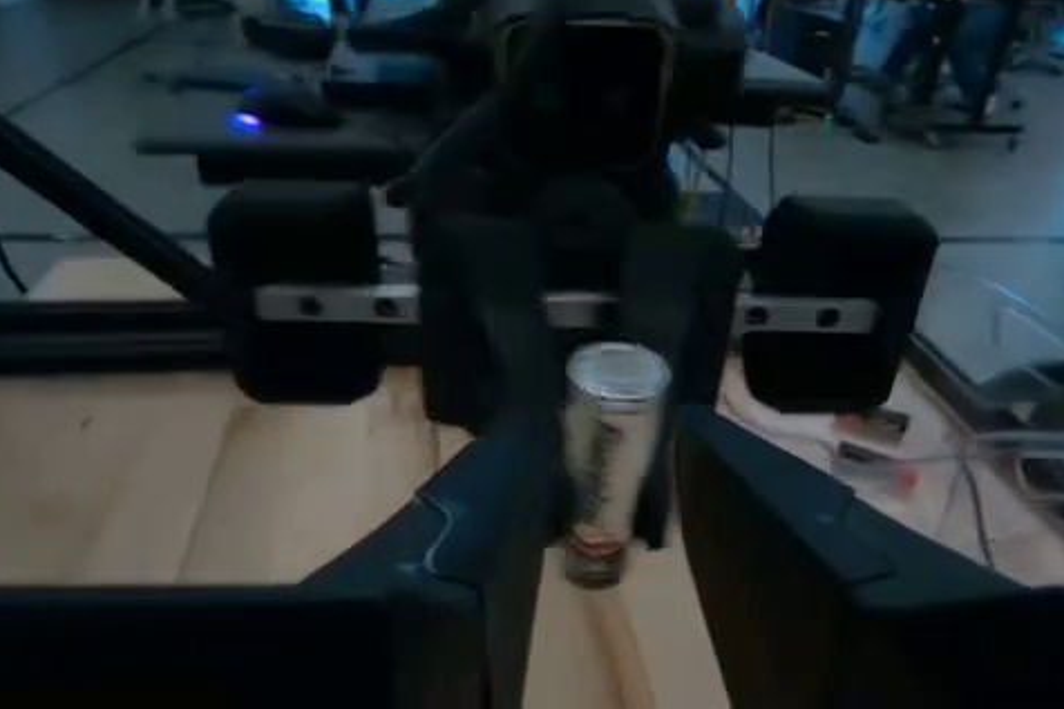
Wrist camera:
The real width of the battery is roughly 0.013 meters.
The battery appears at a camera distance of 0.111 meters.
